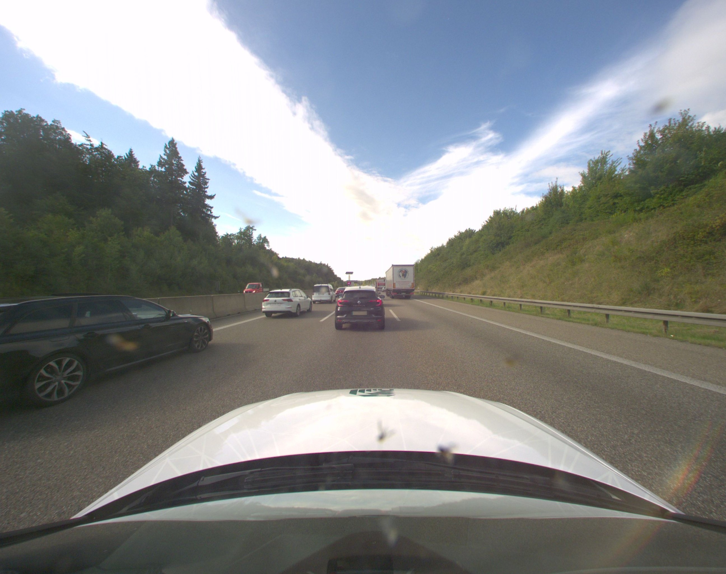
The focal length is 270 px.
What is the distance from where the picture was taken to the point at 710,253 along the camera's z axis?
40.0ft

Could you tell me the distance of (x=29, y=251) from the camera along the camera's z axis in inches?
952

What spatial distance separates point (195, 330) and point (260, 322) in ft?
18.4

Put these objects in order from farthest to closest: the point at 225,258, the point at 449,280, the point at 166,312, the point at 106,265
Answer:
the point at 225,258 → the point at 449,280 → the point at 106,265 → the point at 166,312

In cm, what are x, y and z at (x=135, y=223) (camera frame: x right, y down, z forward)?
(-4596, -1197, 5364)

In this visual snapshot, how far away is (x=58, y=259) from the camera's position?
26.4 metres

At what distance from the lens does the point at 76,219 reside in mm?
44065

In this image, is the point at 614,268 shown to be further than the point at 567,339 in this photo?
Yes

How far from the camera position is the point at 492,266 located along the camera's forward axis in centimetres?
3601

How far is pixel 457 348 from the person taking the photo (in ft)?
21.8

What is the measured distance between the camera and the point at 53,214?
41.3 meters

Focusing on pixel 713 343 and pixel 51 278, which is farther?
pixel 51 278

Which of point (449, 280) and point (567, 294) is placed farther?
point (449, 280)

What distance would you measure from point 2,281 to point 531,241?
52819 mm

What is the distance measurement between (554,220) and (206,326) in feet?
130

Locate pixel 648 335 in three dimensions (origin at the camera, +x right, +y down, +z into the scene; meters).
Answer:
(8.30, 1.45, 8.05)

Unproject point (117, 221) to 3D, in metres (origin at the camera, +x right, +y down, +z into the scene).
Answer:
(-34.49, -8.71, 37.38)

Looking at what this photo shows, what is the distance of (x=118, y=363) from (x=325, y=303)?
2102 centimetres

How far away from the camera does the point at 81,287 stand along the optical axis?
2786 cm

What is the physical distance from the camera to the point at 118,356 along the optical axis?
14.8 ft

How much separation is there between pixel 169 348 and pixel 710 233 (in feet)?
74.7

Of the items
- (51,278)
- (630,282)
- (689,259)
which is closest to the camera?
(689,259)

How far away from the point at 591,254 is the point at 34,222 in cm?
7072
